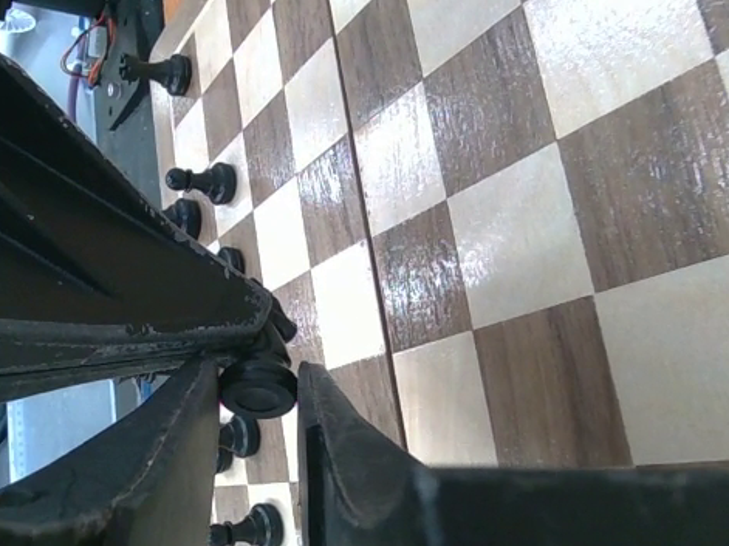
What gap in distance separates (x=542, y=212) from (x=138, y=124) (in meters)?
0.317

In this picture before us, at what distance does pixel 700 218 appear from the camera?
0.113 metres

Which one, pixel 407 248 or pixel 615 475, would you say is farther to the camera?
pixel 407 248

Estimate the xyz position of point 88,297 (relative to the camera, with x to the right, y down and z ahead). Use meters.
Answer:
(-0.053, 0.005, 0.122)

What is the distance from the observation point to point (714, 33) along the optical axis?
0.368ft

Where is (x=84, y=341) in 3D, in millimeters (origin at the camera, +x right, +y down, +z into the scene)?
(-51, 12, 116)

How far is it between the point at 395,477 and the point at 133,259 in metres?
0.080

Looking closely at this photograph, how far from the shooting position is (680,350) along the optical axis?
0.115 meters

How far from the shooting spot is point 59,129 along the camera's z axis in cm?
13.0

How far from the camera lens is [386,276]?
0.565ft

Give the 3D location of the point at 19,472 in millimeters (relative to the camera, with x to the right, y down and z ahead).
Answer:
(-382, 222, 688)

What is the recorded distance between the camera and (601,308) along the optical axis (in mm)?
126

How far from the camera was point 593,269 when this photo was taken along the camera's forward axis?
0.127 meters

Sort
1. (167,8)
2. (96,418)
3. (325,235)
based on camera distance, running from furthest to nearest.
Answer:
(96,418), (167,8), (325,235)

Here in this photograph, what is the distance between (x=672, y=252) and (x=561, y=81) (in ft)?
0.131

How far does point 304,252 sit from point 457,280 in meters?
0.064

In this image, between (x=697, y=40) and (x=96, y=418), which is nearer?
(x=697, y=40)

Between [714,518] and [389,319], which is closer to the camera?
[714,518]

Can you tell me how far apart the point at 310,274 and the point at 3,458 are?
0.855 meters

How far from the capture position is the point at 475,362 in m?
0.149

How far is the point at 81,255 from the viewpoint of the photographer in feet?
0.405

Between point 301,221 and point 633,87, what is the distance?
0.107 metres

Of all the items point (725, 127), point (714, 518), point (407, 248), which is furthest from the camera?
point (407, 248)
